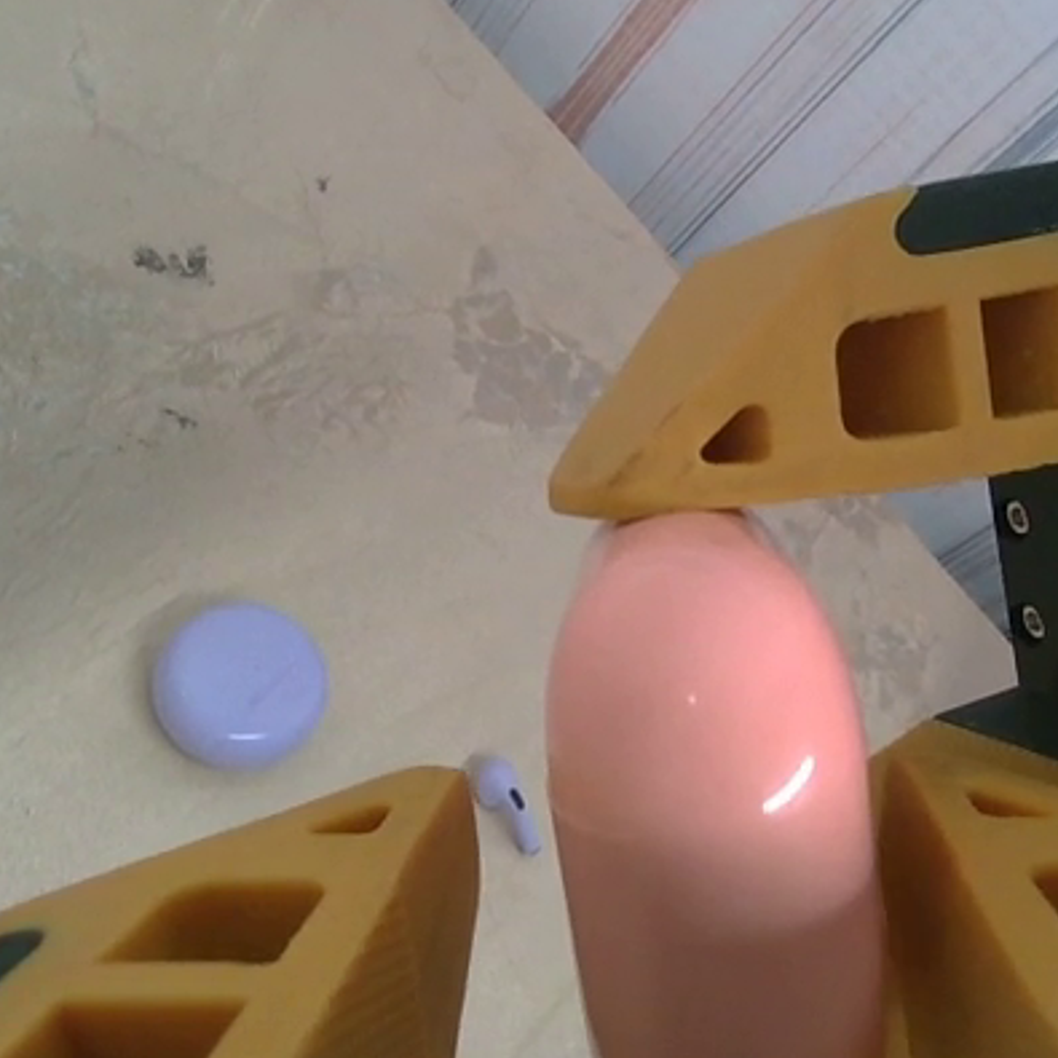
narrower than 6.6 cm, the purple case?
Yep.
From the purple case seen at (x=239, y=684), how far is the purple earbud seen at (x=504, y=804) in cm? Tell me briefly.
~10.1 cm
